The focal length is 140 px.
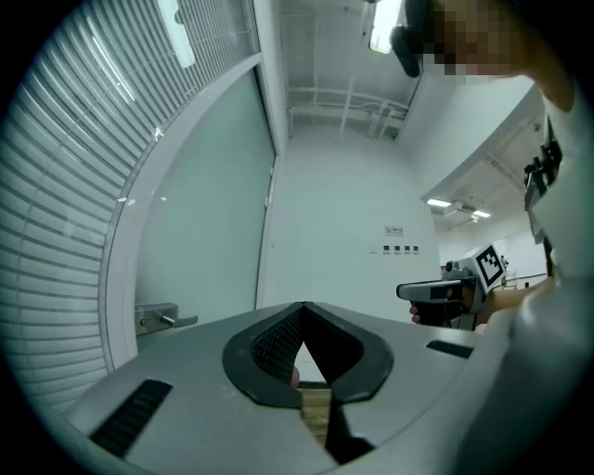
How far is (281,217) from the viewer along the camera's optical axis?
4.604 ft

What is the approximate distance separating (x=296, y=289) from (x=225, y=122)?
50.01 inches

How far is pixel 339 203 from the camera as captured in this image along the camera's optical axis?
4.696 ft

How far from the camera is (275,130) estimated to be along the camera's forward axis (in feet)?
3.511

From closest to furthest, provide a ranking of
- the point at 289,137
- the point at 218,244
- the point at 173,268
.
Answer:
1. the point at 173,268
2. the point at 218,244
3. the point at 289,137

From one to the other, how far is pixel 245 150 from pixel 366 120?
1856 mm

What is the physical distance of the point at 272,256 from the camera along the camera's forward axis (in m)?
1.296

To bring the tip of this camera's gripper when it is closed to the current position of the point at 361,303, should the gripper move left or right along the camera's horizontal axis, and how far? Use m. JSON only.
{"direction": "right", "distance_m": 0.579}

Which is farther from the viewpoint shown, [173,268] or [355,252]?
[355,252]

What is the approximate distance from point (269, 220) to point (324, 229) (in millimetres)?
538

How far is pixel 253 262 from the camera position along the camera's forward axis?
99.6cm

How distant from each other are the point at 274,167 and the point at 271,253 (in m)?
0.848

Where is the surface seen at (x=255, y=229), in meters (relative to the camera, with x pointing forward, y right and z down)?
(1.007, -0.312, -0.044)

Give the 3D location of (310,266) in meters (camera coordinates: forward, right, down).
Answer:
(1.266, 0.114, 0.287)

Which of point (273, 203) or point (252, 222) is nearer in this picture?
point (252, 222)

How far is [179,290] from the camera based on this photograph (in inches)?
13.70

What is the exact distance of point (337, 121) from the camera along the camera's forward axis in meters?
1.788

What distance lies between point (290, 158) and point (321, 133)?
69.5 centimetres

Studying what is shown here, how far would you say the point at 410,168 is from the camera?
1.577 metres

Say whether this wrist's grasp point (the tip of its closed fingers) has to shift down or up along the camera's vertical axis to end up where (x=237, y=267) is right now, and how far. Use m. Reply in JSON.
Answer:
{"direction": "down", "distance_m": 0.129}

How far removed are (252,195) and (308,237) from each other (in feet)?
2.171

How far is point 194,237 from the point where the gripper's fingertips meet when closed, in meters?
0.485

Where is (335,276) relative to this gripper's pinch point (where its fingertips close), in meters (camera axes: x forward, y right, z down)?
(1.128, 0.336, 0.319)

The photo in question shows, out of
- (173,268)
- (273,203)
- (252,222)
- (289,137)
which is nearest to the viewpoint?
(173,268)

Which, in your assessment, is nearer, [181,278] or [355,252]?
[181,278]

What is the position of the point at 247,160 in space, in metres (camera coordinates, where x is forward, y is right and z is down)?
(0.766, -0.307, -0.454)

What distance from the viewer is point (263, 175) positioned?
1065mm
